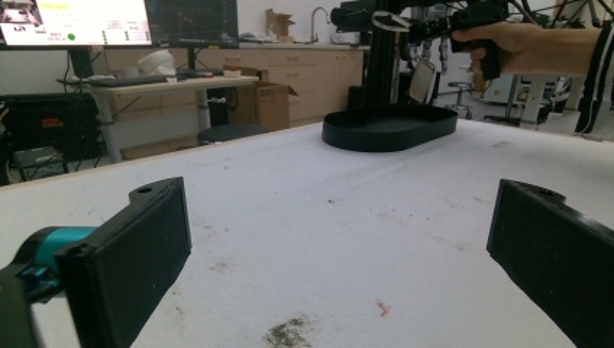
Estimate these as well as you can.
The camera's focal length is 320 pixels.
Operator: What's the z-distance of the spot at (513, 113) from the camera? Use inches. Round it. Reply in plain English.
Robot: About 130 inches.
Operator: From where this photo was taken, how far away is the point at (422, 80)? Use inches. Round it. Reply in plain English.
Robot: 20 inches or so.
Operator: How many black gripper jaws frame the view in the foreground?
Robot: Two jaws
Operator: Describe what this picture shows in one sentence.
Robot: A gripper's two black jaws frame a stained white tabletop with a black, rounded tray toward the back, while a person's hand holds a black device at the upper right in a cluttered lab.
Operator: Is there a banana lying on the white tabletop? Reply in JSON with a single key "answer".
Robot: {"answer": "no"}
